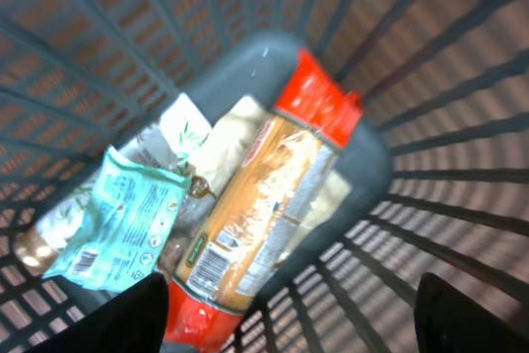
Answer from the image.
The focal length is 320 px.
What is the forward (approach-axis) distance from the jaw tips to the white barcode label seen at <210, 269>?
155 millimetres
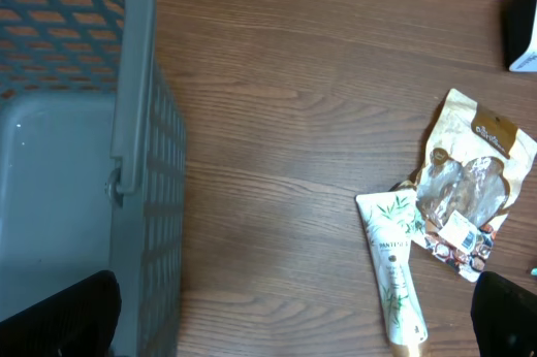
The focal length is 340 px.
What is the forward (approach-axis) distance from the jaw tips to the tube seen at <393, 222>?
287 millimetres
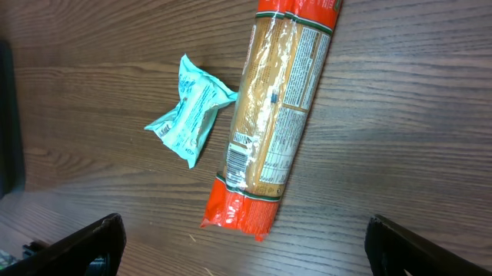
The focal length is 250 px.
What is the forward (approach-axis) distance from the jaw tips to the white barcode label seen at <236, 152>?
160 millimetres
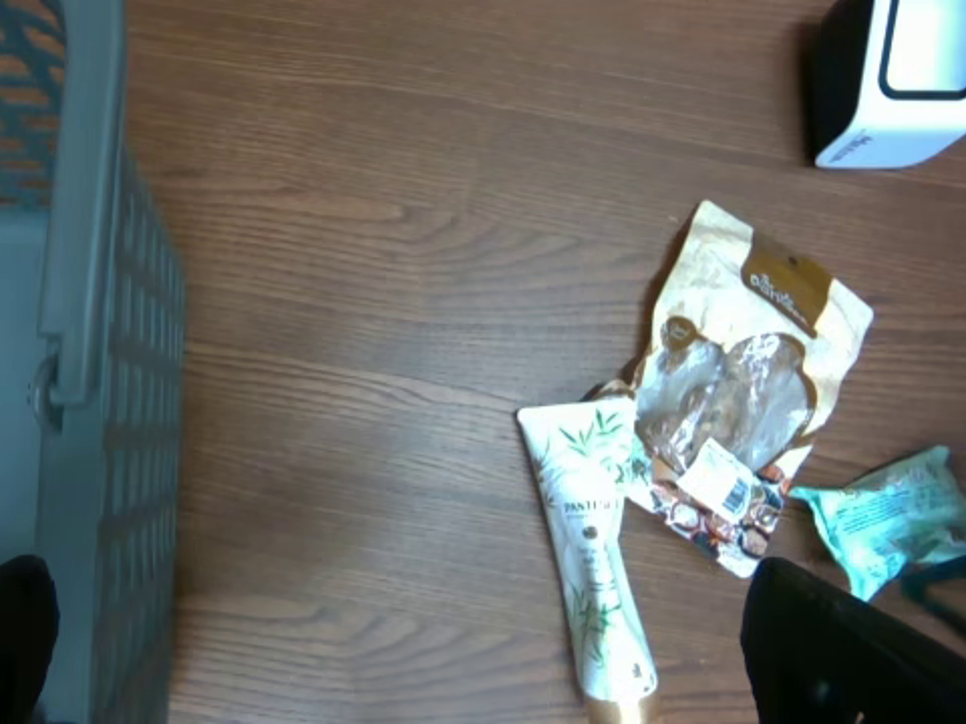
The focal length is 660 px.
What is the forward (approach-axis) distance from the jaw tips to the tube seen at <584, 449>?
293 millimetres
